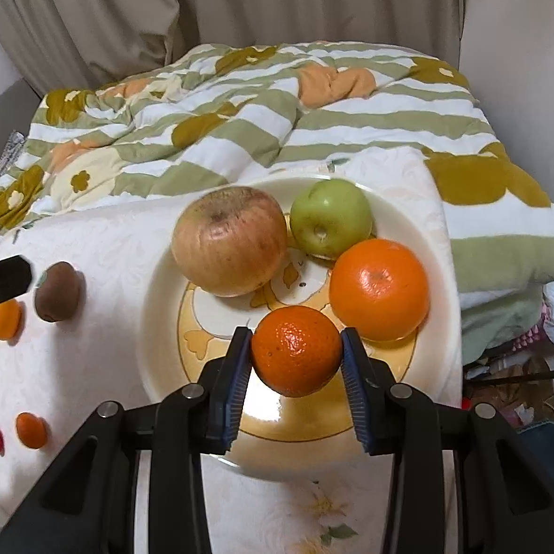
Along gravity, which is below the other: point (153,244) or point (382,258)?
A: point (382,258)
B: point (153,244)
B
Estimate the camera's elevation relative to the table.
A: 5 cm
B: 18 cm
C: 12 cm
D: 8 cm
B
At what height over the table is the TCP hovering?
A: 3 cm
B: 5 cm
B
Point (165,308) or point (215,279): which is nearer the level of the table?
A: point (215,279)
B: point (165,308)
B
